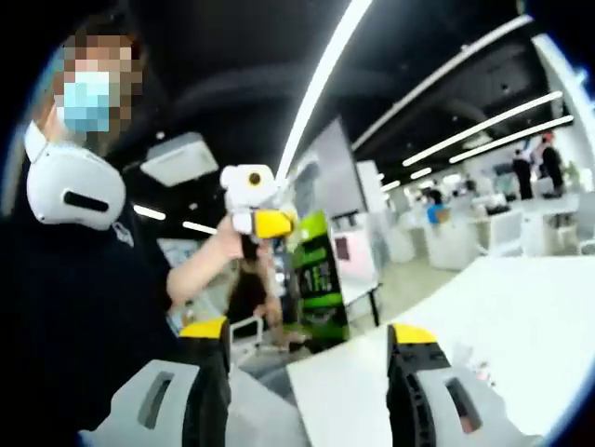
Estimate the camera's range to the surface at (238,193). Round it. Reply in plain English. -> 0.3 m.
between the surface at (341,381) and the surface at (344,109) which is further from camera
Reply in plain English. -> The surface at (344,109) is deeper.
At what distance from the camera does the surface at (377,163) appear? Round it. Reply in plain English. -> About 5.0 m from the camera.
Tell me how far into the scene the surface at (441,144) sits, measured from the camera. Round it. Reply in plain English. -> It's 4.0 m away.
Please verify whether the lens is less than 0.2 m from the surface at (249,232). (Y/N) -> N.
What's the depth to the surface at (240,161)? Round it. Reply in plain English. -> 3.3 m.
